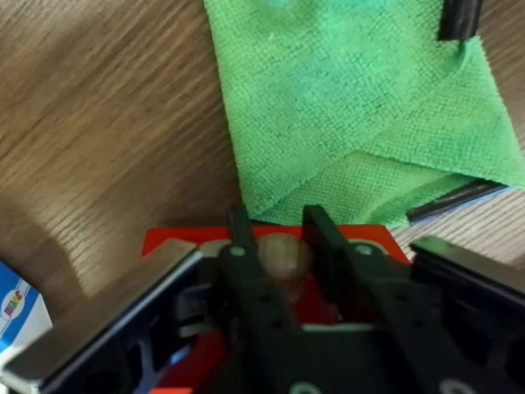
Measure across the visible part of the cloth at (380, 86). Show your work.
Actual size ≈ 11.1 cm
Edges: (227, 117), (488, 66)
Apparent size = √((488 - 227)² + (117 - 66)²) = 266 px
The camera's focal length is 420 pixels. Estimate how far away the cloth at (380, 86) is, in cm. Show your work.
Depth = focal length · actual size / apparent size = 420 · 11.1 / 266 = 17.5 cm
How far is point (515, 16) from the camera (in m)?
0.178
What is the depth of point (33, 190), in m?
0.221
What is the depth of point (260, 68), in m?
0.181
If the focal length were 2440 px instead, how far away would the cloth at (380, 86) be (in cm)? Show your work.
Depth = focal length · actual size / apparent size = 2440 · 11.1 / 266 = 101.8 cm
